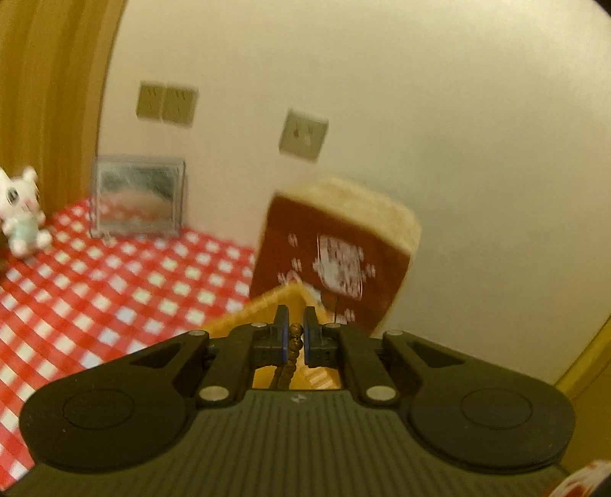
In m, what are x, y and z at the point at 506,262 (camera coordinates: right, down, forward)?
(0.541, 0.054, 0.594)

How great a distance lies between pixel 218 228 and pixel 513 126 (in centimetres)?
74.1

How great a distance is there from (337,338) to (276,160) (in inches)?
21.05

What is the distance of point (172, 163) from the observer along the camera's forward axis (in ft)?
1.865

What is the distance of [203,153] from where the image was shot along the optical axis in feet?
1.977

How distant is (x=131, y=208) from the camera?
54.9 cm

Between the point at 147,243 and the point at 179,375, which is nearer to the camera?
the point at 179,375

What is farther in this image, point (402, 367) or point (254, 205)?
point (254, 205)

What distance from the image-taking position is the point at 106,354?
321 millimetres

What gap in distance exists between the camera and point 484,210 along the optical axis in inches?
21.80

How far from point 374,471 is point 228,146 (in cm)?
62.9

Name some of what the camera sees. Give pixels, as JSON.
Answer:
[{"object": "brown bead necklace", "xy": [289, 361]}, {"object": "yellow tray", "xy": [264, 306]}]

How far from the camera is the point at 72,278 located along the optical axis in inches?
15.98

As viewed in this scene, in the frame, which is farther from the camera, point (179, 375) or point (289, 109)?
point (289, 109)

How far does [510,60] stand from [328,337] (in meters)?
0.698

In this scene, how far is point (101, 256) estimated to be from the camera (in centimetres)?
48.5

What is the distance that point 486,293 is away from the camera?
63.8 cm

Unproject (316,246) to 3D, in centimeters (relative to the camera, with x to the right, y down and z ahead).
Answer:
(2.7, 0.6, 42.8)
